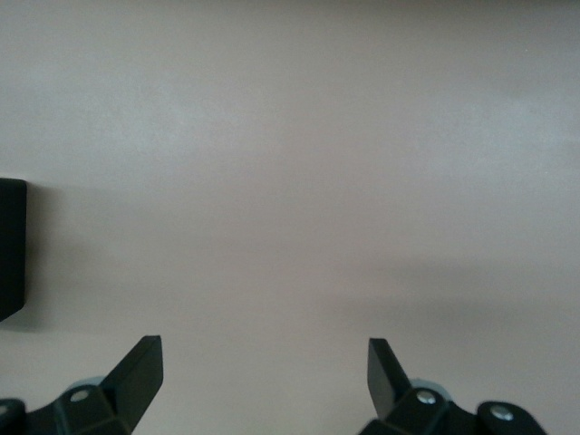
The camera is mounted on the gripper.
depth from camera for the spot at [401, 387]
(Unit: mm) Number only.
Answer:
114
Find the distance between the spot at [113, 162] and the camera. (Unit: mm) Number only.
Answer:
561
Let me know the depth of the spot at [435, 356]. (Unit: mm) Number only.
Answer:
585
How far away from the viewer does the spot at [548, 90] sit? (Unit: mm) Number only.
Answer:
536
Estimate depth: the spot at [86, 77]. (Unit: mm) Number only.
Answer:
546
What's the camera depth reading for the spot at [308, 36]? (Unit: mm) Number only.
Answer:
534
How far does the spot at [267, 216] lie from the point of view of this shot? (Unit: mm) Number only.
Answer:
566
